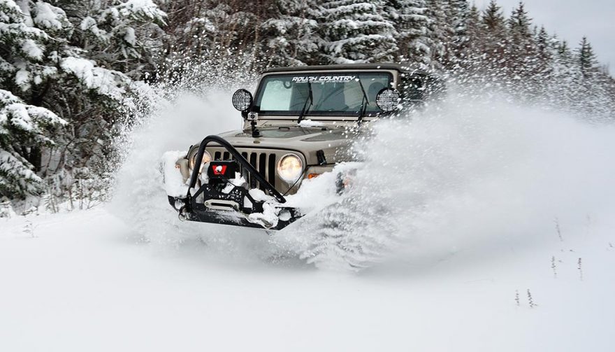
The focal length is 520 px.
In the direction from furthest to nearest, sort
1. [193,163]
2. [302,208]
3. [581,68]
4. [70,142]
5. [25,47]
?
[581,68] → [70,142] → [25,47] → [193,163] → [302,208]

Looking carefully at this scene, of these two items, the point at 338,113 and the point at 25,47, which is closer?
the point at 338,113

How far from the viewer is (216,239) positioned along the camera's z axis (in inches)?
195

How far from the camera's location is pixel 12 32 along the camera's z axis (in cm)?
830

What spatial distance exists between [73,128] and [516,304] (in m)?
9.85

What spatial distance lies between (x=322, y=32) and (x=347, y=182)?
51.2 feet

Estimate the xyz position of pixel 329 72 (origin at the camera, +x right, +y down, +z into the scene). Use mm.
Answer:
(240, -1128, 5648)

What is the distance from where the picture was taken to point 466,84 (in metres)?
6.64

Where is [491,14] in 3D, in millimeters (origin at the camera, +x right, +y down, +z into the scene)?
(16179, -14183, 45500)

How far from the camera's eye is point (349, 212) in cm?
416

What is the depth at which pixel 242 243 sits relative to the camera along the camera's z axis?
16.1 feet

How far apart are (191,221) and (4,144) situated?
5.36 m

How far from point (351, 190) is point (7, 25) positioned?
712 centimetres

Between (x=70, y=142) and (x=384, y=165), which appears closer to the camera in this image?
(x=384, y=165)

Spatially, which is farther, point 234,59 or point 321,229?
point 234,59

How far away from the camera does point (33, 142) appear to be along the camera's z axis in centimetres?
883

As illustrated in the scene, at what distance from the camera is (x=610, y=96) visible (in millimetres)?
17109

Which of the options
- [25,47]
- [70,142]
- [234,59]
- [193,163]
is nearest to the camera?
[193,163]

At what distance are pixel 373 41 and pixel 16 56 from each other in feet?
38.4

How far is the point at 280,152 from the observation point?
4.34m

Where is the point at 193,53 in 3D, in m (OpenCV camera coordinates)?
(-2.90, -3.11, 13.16)

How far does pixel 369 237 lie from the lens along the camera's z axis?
4.21 metres

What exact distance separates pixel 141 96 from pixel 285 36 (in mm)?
8222
